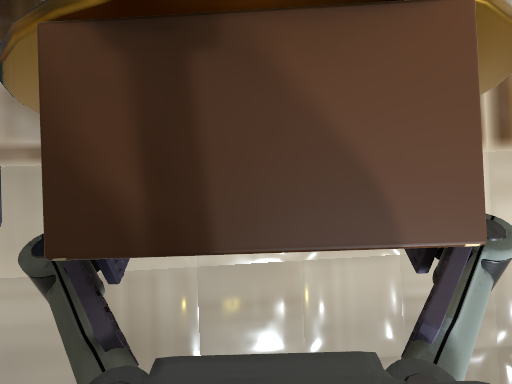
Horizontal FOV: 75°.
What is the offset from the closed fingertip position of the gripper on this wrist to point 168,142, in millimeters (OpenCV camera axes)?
(-20, 3, -72)

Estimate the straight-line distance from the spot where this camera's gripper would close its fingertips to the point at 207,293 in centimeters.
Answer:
14.8

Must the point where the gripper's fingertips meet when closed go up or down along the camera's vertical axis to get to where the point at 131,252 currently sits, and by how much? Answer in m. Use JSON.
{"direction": "down", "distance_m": 0.025}

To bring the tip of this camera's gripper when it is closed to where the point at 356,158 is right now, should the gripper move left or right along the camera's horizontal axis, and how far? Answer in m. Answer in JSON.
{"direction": "right", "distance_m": 0.018}

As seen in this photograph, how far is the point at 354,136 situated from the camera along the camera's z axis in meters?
0.07

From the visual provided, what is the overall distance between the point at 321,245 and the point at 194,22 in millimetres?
52

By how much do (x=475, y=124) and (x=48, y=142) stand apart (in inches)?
3.39

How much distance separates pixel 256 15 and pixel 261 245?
46mm

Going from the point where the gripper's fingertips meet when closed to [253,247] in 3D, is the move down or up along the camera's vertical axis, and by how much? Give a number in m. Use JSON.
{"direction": "down", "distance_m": 0.024}

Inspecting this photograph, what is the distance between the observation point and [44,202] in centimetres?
6.9

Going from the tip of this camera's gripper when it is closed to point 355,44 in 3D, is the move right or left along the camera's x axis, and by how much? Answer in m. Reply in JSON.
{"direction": "right", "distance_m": 0.017}

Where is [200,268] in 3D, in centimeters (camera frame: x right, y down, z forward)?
(-4.2, 5.8, 25.2)

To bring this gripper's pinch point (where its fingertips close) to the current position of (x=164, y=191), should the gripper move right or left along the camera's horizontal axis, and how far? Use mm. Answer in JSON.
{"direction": "left", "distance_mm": 21}

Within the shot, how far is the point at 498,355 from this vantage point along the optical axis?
0.895 feet

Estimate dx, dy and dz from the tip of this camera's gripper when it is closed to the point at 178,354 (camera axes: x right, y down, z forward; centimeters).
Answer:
(-6.0, 13.4, 10.8)

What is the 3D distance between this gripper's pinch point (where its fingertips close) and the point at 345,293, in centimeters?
16.6

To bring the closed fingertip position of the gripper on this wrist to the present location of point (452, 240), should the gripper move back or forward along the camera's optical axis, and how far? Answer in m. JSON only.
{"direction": "back", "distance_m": 0.074}

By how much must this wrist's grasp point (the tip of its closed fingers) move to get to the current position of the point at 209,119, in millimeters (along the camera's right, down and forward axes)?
(-12, -2, -72)

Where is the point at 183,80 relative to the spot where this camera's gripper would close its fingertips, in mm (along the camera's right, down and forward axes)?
(-17, -10, -72)

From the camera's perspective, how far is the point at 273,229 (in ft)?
0.22
